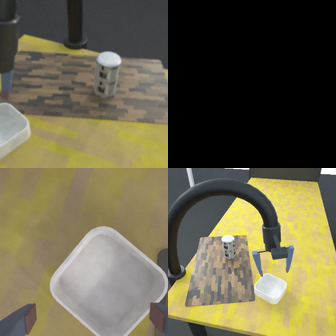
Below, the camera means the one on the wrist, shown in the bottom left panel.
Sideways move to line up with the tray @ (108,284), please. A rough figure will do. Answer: Right 3 cm.
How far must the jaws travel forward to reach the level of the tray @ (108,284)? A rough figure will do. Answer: 9 cm.
